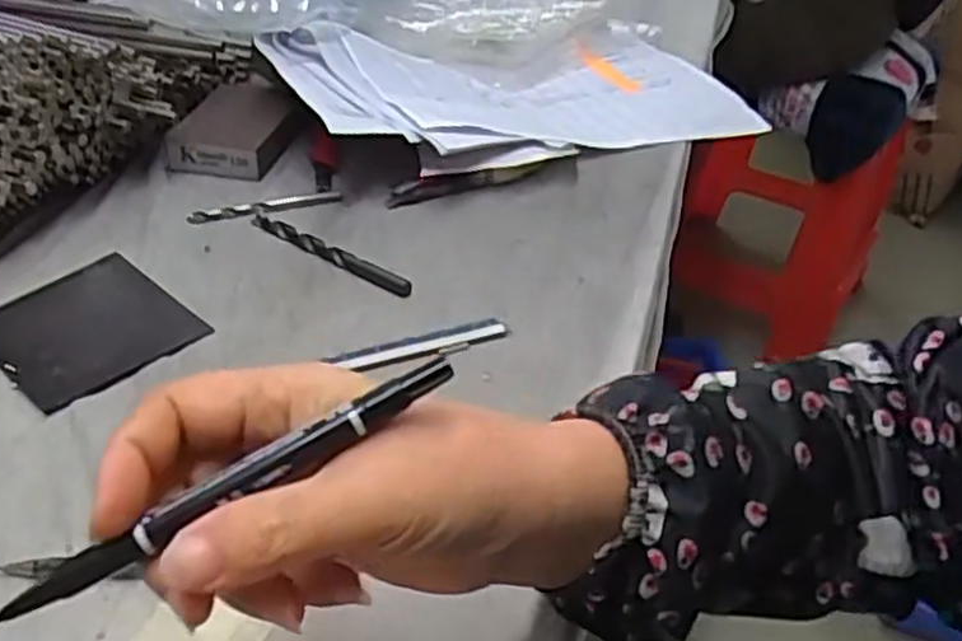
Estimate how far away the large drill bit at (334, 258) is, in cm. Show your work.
Opposite edges: (254, 215), (411, 292)
True size ≈ 10.5 cm
Apparent size = sqrt((411 - 254)^2 + (292 - 215)^2) = 175 px
Focal length ≈ 850 px
Depth = focal length * true size / apparent size = 850 * 10.5 / 175 = 51.0 cm
